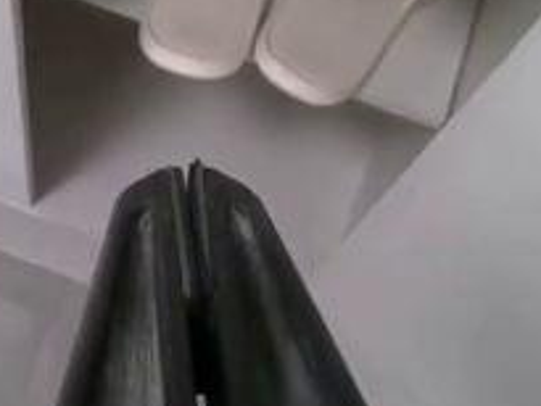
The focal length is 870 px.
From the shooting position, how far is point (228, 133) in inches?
32.84

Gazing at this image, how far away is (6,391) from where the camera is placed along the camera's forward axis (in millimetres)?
835

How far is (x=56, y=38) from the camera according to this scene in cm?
84.0

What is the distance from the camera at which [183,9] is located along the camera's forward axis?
0.583 m

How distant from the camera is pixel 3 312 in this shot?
0.859m
